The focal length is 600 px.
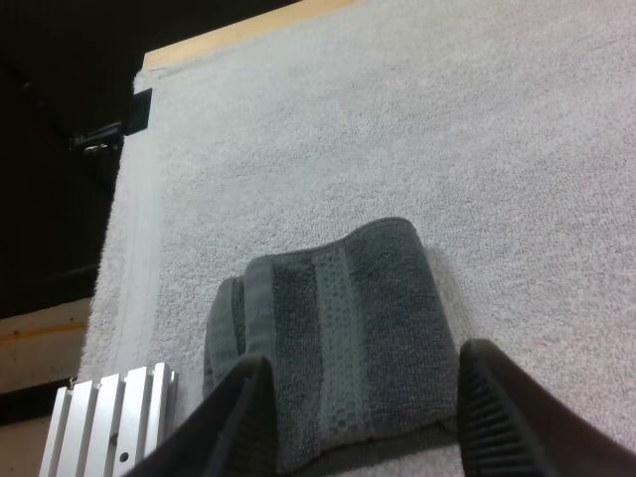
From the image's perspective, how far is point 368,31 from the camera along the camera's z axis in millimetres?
525

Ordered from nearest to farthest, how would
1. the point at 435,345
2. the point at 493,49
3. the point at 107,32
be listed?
1. the point at 435,345
2. the point at 493,49
3. the point at 107,32

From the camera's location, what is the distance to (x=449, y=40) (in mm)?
482

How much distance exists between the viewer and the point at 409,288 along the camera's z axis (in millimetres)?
317

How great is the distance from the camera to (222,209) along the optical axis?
43.7 centimetres

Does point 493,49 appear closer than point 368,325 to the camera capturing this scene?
No

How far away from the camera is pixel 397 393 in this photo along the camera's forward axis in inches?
11.16

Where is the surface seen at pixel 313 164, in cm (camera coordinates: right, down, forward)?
(-1.3, -6.1, 43.8)

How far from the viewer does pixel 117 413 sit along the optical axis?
34.4 cm

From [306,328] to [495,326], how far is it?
10.0cm

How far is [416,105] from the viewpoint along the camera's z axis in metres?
0.444

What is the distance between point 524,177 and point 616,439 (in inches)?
6.53

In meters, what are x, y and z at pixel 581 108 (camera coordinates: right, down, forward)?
(0.162, -0.091, 0.393)

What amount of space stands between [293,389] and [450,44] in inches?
12.16

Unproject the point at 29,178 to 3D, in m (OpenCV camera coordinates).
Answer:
(-0.539, -0.127, 1.092)

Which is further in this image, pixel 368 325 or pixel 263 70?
pixel 263 70

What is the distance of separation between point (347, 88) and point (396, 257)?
20.1 centimetres

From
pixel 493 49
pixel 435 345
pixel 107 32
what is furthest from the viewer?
pixel 107 32

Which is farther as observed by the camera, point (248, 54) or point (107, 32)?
point (107, 32)

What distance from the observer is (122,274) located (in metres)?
0.422

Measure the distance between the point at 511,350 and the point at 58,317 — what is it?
4.453 ft

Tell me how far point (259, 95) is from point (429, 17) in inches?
6.16

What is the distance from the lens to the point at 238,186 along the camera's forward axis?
44.7 centimetres
